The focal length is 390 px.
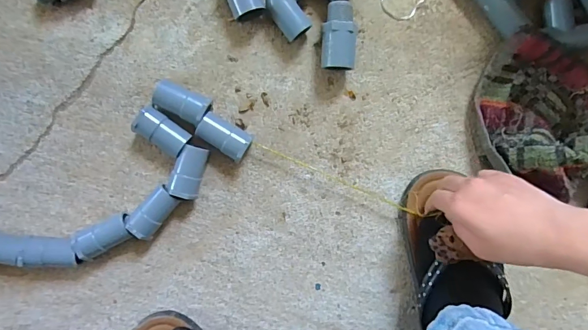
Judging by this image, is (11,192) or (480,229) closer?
(480,229)

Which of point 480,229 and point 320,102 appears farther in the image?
point 320,102

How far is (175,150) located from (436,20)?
302 millimetres

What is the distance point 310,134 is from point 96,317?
29.7cm

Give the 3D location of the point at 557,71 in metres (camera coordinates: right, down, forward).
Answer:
(0.277, -0.099, 0.401)

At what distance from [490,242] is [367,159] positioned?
0.148 metres

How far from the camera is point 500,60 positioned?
39.9 centimetres

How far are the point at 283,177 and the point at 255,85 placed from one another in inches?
3.98

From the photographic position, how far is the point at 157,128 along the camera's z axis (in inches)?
14.96

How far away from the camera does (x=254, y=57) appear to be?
40.1 centimetres

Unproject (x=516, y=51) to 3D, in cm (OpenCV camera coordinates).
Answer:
(22.7, -11.6, 38.9)

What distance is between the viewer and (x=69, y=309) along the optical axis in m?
0.422

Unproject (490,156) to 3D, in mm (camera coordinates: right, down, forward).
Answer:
(207, -9, 408)

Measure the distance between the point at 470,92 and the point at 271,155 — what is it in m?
0.224

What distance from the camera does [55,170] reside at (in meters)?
0.405

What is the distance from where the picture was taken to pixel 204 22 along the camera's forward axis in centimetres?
39.7

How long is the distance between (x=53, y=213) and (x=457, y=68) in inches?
17.70

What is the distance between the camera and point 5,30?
394 mm

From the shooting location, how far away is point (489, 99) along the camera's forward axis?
41.2 cm

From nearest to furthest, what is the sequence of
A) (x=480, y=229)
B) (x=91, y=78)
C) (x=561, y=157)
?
1. (x=480, y=229)
2. (x=561, y=157)
3. (x=91, y=78)

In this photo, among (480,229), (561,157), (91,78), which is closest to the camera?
(480,229)

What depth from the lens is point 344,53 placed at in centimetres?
38.0

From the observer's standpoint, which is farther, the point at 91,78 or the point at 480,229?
the point at 91,78
